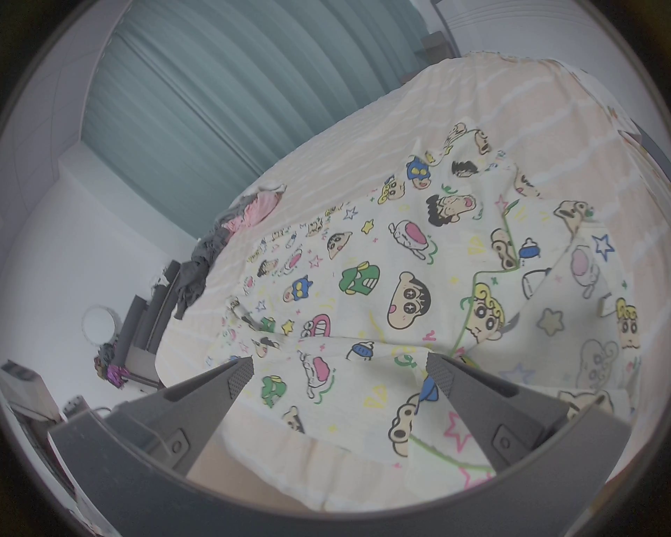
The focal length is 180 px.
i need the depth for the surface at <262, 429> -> around 0.175 m
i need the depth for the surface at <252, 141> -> around 1.234 m
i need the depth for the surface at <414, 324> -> around 0.147 m
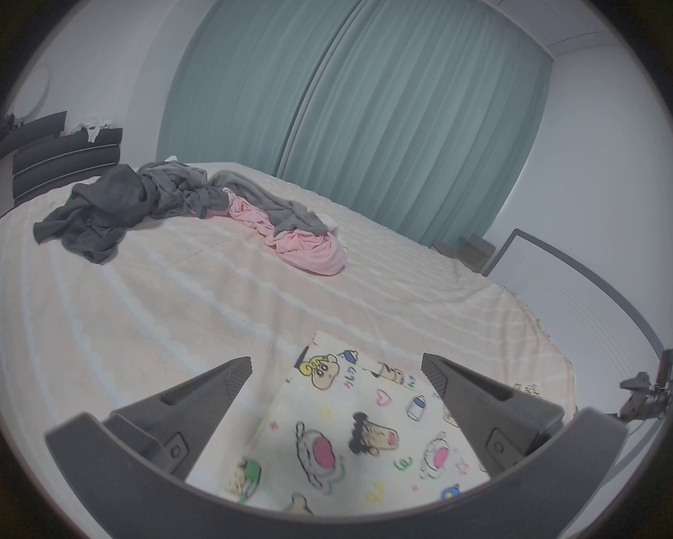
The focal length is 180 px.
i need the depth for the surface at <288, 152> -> around 1.178 m
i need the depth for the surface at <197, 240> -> around 0.288 m
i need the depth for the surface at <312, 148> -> around 1.153 m
